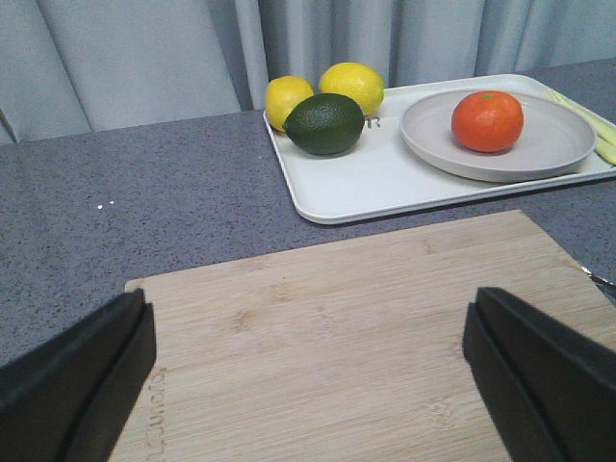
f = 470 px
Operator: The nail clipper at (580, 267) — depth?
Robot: No nail clipper in view, so I can't say.
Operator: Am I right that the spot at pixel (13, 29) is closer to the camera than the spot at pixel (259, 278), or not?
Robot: no
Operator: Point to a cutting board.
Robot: (337, 319)
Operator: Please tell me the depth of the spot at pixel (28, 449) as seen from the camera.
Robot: The distance from the camera to the spot at pixel (28, 449) comes out to 0.068 meters.
